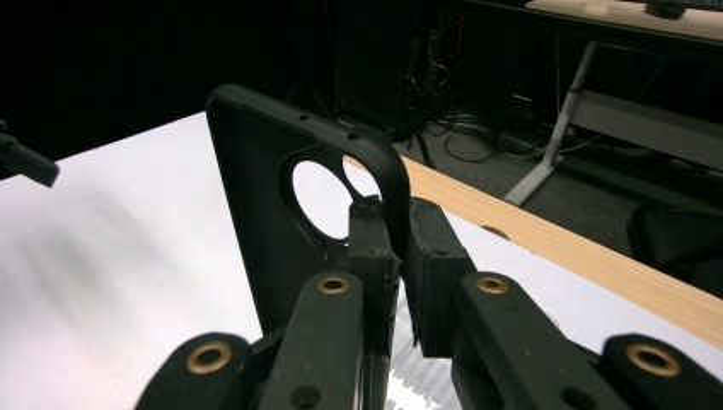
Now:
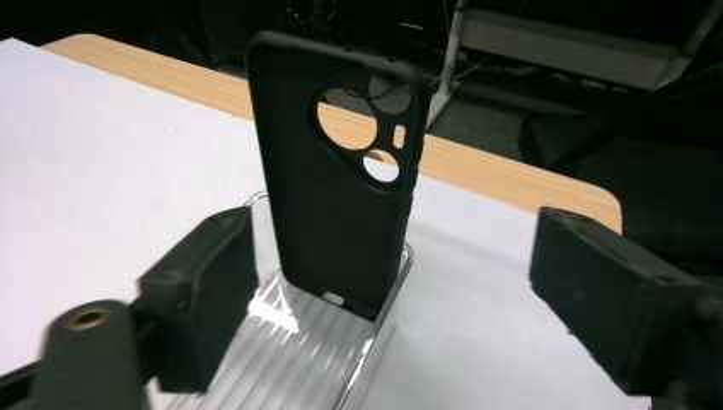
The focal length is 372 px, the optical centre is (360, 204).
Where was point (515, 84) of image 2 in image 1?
[625, 165]
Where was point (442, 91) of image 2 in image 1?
[545, 163]
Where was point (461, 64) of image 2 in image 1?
[568, 139]
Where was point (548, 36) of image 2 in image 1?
[669, 125]
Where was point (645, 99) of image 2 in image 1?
out of view
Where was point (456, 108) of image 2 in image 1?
[557, 182]
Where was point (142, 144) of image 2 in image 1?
[325, 198]
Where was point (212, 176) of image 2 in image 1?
hidden
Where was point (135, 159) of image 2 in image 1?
[321, 210]
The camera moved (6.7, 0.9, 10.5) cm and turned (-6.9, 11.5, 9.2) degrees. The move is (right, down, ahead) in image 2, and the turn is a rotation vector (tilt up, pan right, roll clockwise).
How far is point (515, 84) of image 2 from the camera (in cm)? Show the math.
In image 1: (625, 165)
Lens distortion: small
Without the rotation = (625, 165) rotated by (6.9, -11.5, -9.2) degrees = (519, 93)
Shift in y = 93 - 84 = 9 px, too small to triangulate
Estimated depth: about 178.1 cm
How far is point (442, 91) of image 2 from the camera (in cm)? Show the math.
In image 1: (545, 163)
Lens distortion: small
Without the rotation = (545, 163) rotated by (6.9, -11.5, -9.2) degrees = (451, 99)
Shift in x = 451 - 442 = 9 px, too small to triangulate
Estimated depth: about 162.8 cm
